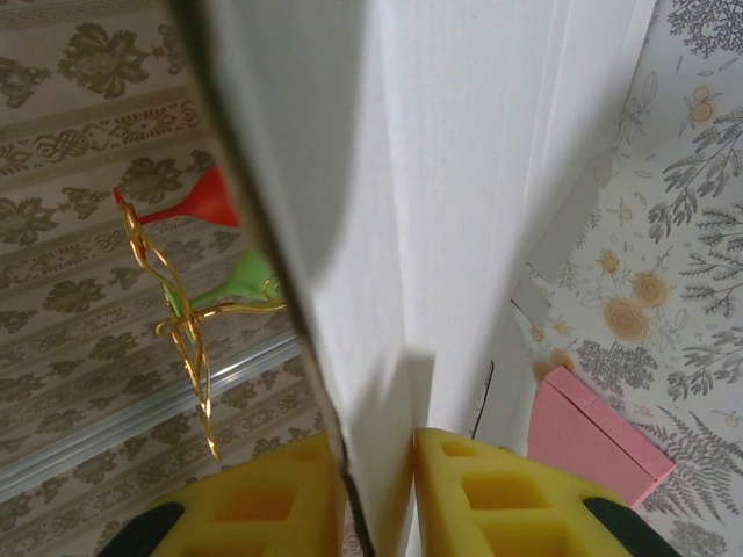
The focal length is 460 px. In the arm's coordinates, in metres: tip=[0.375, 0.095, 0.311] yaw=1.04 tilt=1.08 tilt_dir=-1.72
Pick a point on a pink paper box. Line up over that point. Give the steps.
Pink paper box: pixel (578, 435)
Going straight down, the gripper lands: right of the picture
Offset right in the picture ~ -0.048 m
Offset up in the picture ~ -0.347 m
Picture right, in the arm's axes = (cos(yaw), sin(yaw)) = (cos(1.04), sin(1.04)) = (0.506, 0.862)
Picture up, in the arm's axes = (-sin(yaw), cos(yaw)) = (-0.862, 0.506)
Move = offset right * picture right + offset up * picture up = -0.048 * (0.506, 0.862) + (-0.347) * (-0.862, 0.506) = (0.275, -0.217) m
Target = tip + move = (0.375, 0.095) + (0.275, -0.217) = (0.650, -0.122) m
Length of the move = sqrt(0.275**2 + (-0.217)**2) = 0.350 m
Lined up before the move (within 0.02 m)? 0.350 >= 0.02, so no
